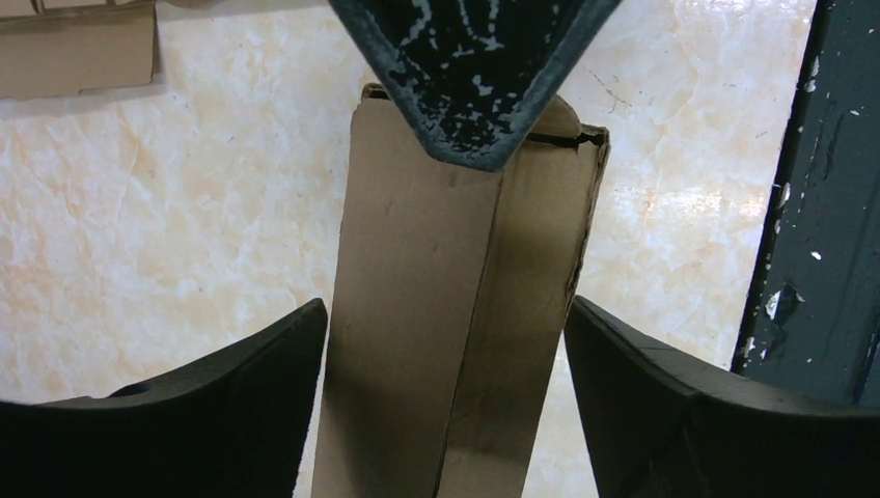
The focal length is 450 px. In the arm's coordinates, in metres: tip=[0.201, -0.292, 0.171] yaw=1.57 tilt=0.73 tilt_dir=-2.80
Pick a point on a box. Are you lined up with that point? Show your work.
Box: at (415, 208)
Spot straight below the gripper: (447, 307)
Offset right in the image ~ 0.005 m, after correcting for the viewing angle (in raw pixels, the point is left of the landing spot)
Offset up in the image ~ 0.036 m
Image right, in the arm's axes = (cos(yaw), sin(yaw)) = (cos(1.57), sin(1.57)) = (0.001, 1.000)
Image up, in the arm's axes = (-sin(yaw), cos(yaw)) = (-1.000, 0.001)
Move = offset right * image right + offset up * image up = 0.005 * (0.001, 1.000) + 0.036 * (-1.000, 0.001) = (-0.036, 0.005) m
New position = tip + move = (0.201, -0.292) + (-0.036, 0.005) = (0.165, -0.287) m
Length of the move = sqrt((-0.036)**2 + 0.005**2) = 0.036 m
Lined up (within 0.02 m)? 0.036 >= 0.02, so no
